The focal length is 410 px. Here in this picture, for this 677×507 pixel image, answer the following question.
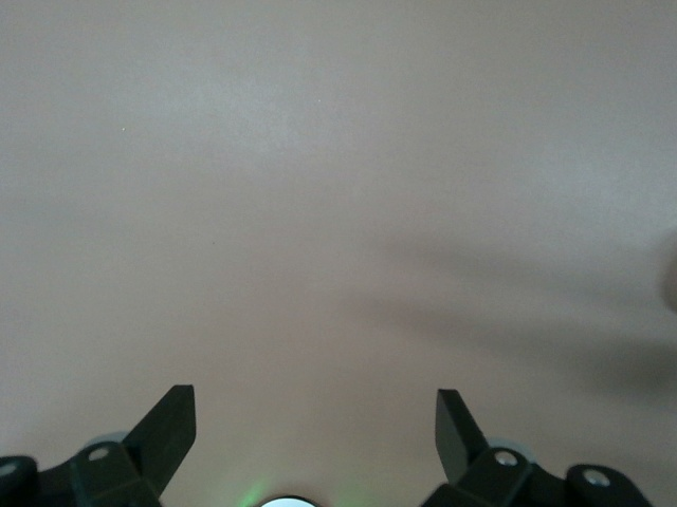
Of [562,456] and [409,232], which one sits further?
[562,456]

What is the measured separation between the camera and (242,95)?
57.4cm

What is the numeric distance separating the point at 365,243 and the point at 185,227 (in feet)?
0.886

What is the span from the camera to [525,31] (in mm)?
539

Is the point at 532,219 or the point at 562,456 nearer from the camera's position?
the point at 532,219

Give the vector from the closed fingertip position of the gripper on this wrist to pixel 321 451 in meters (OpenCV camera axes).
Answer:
(-0.024, 0.255, 0.504)

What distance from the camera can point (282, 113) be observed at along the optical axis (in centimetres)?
57.6

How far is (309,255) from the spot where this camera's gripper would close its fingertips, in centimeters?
45.2

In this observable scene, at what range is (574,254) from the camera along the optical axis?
1.930ft

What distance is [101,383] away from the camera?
0.669 m

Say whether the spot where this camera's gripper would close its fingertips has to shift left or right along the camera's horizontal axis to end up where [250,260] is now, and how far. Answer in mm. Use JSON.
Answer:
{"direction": "left", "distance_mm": 127}

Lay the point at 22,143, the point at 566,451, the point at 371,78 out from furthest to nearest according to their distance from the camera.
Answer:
the point at 566,451 > the point at 22,143 > the point at 371,78

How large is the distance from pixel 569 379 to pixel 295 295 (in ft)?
1.434

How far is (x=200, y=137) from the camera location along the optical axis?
58.8 centimetres

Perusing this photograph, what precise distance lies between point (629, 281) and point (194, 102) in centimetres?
67.8

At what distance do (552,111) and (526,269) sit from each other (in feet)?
0.730

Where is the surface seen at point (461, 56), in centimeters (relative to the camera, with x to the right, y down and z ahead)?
(16.2, -27.2, 54.9)

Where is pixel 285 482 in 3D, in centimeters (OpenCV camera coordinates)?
(-9.5, 37.6, 68.3)

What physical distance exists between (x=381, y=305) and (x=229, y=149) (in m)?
0.320

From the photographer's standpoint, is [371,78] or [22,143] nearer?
[371,78]

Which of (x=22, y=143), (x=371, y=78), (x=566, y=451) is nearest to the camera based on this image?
(x=371, y=78)

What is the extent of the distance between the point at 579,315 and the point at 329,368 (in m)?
0.383

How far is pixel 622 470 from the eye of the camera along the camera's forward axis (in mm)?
639

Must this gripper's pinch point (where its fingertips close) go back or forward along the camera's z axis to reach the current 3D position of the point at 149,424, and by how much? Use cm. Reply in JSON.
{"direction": "back", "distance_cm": 4.1}

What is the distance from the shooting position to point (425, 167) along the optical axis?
0.578 metres

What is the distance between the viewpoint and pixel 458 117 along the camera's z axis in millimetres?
564

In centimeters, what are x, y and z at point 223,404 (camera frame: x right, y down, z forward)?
(-19.2, 23.7, 66.3)
